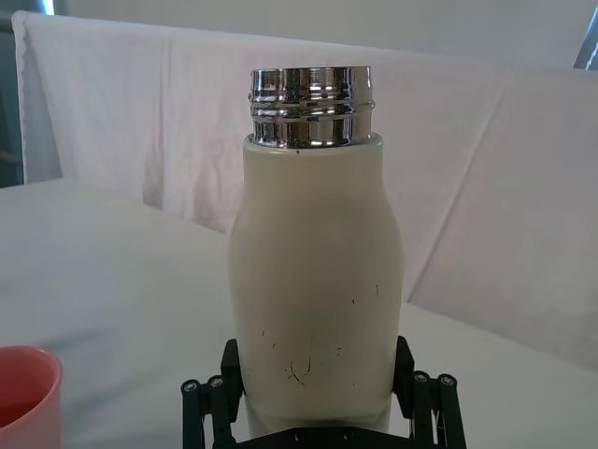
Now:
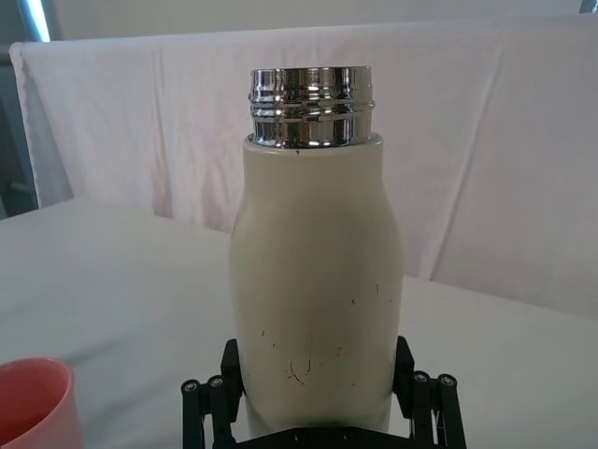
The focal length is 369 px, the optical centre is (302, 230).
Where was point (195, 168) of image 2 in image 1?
[191, 163]
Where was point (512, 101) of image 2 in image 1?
[506, 141]
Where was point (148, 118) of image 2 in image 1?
[149, 106]
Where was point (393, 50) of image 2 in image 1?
[400, 76]
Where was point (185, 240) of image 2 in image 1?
[174, 234]
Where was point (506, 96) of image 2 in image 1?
[501, 135]
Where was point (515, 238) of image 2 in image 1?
[493, 270]
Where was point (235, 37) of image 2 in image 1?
[247, 40]
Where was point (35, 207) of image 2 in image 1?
[20, 182]
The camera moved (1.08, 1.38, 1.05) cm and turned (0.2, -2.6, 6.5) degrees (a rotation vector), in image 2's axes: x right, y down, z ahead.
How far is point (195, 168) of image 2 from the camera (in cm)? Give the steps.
Match in image 1: (191, 163)
Lens distortion: small
Without the rotation = (191, 163) rotated by (-0.2, 2.6, -6.5) degrees = (202, 177)
Shift in y = 177 - 168 = 9 px, too small to triangulate
Estimated depth ≈ 67.7 cm
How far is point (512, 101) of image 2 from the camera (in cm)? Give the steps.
Match in image 1: (506, 141)
Lens distortion: small
Without the rotation = (506, 141) rotated by (-0.2, 2.6, -6.5) degrees = (516, 116)
Shift in y = 116 - 101 = 15 px
Pixels from centre = 116 - 230 = -114 px
Depth = (focal length * move down - pixels from centre * move ahead) / shift = (369 * 1.38 - (-114) * 1.05) / 15 = (509.22 - (-119.7)) / 15 = 628.92 / 15 = 41.9 cm
